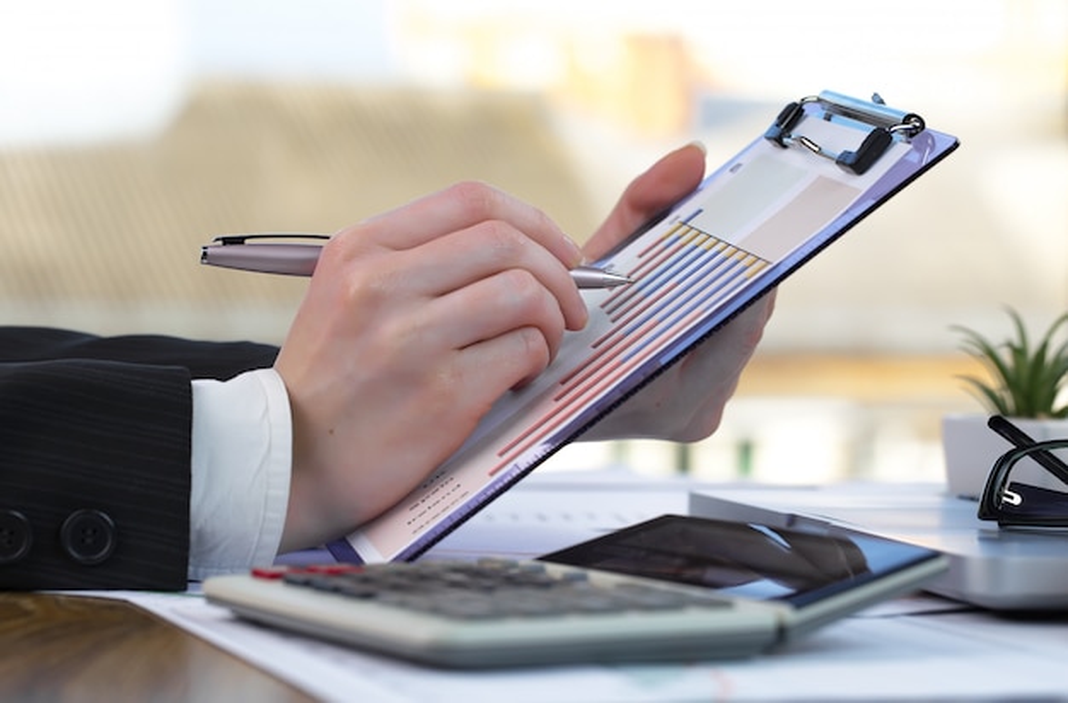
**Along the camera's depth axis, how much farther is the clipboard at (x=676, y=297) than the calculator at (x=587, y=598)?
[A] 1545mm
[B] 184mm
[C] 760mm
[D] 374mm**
B

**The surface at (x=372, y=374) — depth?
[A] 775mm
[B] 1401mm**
A

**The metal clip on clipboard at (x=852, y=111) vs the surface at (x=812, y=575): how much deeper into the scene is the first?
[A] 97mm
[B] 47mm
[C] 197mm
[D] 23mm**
C

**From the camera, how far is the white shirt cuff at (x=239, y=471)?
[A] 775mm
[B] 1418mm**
A

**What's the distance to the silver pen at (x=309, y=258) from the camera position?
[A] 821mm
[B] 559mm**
A

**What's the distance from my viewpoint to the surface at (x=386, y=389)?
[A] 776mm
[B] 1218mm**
A

